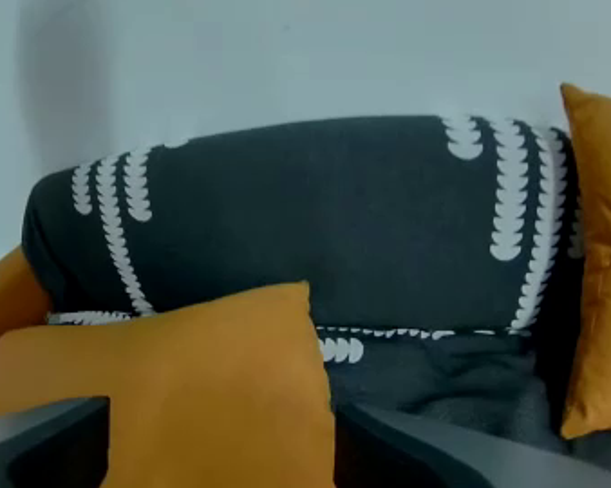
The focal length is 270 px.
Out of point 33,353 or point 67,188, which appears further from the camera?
point 67,188

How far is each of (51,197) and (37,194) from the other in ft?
0.198

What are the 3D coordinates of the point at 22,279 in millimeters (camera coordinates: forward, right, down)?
(353, -556, 60)

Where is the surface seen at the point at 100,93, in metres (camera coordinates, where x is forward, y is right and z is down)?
(0.337, -0.315, -0.263)

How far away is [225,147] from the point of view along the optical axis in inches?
14.09

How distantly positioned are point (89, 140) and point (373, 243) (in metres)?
0.499

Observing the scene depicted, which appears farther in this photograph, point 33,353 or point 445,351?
point 445,351

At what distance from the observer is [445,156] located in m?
0.333

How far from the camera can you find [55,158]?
1.266 feet

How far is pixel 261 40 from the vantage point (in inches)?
12.52

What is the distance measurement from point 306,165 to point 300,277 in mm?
150

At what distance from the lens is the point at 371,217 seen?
1.162 ft

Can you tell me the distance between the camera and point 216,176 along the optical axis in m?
0.357

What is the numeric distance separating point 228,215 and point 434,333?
0.346 meters

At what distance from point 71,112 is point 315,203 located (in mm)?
454

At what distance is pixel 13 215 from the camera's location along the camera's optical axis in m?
0.448

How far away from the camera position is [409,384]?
1.085 feet

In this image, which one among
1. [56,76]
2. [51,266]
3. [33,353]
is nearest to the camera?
[33,353]

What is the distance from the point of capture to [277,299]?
30.8 cm

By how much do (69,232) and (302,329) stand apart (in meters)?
0.468

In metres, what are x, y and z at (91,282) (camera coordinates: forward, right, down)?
(0.426, -0.419, 0.072)

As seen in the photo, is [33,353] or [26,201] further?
[26,201]

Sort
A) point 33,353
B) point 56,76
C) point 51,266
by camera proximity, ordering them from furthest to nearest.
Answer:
point 51,266
point 56,76
point 33,353
